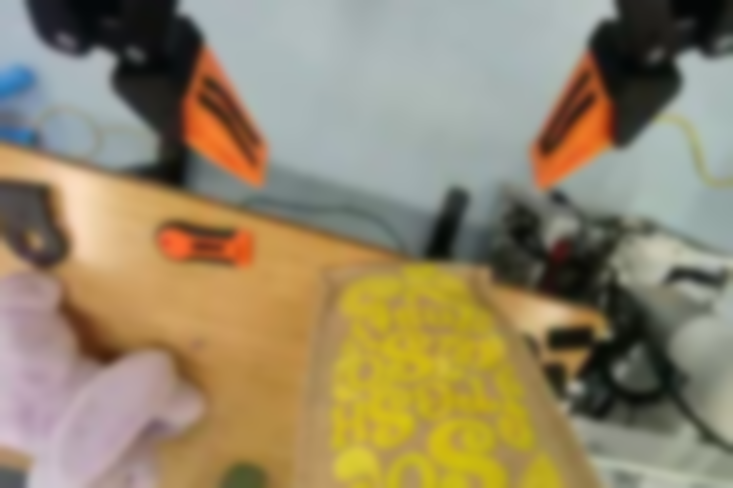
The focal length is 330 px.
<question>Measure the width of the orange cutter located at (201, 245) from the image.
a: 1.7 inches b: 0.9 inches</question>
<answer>a</answer>
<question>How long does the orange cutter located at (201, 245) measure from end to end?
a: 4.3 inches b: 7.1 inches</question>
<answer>a</answer>
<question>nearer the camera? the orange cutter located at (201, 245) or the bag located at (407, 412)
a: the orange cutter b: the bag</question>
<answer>b</answer>
